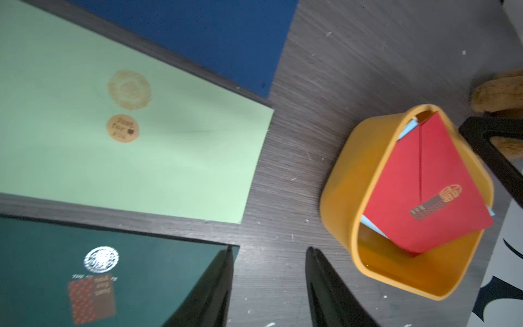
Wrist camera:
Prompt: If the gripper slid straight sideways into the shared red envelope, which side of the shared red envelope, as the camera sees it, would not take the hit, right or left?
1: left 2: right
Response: 2: right

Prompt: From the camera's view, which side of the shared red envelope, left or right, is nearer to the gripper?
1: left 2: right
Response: 1: left

